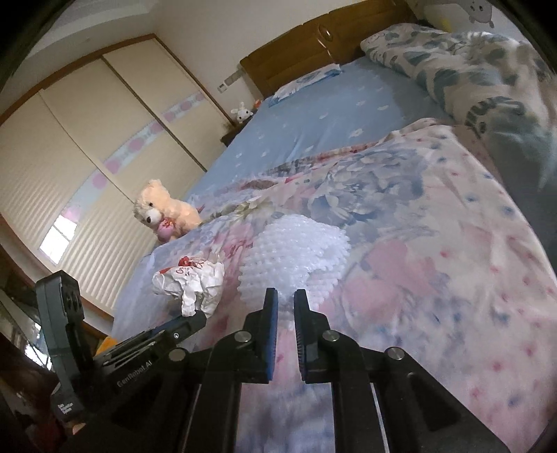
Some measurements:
the surface at 282,176 depth from viewpoint - 0.51 m
camera depth of the surface at 251,404 - 0.13 m
distance from camera to the surface at 231,85 - 1.89 m
the surface at 151,141 minus the surface at 199,201 depth - 0.73 m
range to the surface at 416,230 - 0.15 m
